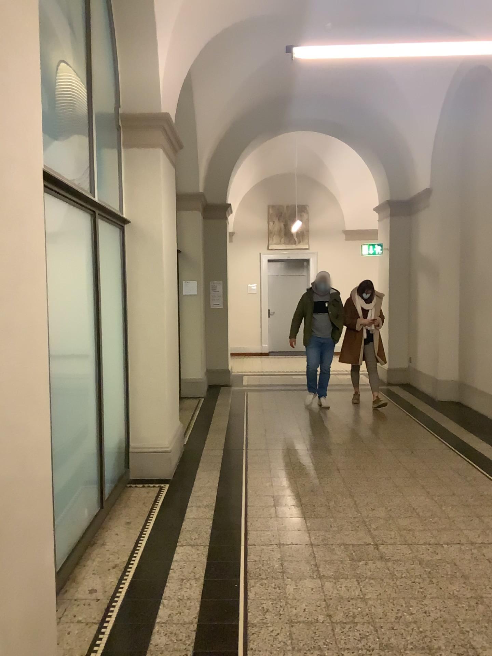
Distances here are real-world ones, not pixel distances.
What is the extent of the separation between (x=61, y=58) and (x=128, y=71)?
156cm

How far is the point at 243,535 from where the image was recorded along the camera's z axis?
350 cm

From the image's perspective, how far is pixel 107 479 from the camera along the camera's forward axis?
4.10 m

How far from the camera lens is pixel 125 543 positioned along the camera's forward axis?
133 inches

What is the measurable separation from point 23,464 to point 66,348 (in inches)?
59.0

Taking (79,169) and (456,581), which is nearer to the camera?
(456,581)

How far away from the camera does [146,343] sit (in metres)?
4.61

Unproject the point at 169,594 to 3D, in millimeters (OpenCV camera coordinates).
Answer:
(-393, 1417, 2820)

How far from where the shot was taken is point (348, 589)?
287 cm

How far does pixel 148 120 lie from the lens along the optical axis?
458cm

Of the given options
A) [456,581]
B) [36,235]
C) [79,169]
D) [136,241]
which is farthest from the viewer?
[136,241]

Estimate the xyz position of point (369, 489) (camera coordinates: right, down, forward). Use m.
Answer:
(0.97, 1.32, 4.27)

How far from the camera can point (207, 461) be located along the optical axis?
16.4ft

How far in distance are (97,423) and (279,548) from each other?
1441 millimetres

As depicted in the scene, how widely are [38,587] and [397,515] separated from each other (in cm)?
268

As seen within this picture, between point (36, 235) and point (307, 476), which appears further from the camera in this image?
point (307, 476)

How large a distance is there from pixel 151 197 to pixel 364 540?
3.13 meters

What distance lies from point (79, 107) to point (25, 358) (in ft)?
7.11

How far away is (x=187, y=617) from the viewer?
261 centimetres

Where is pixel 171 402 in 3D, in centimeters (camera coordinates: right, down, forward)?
(-67, 74, 497)

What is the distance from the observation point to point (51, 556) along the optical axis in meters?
1.94

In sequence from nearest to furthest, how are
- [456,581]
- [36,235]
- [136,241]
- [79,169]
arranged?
1. [36,235]
2. [456,581]
3. [79,169]
4. [136,241]

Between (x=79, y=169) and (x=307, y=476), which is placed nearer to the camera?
(x=79, y=169)
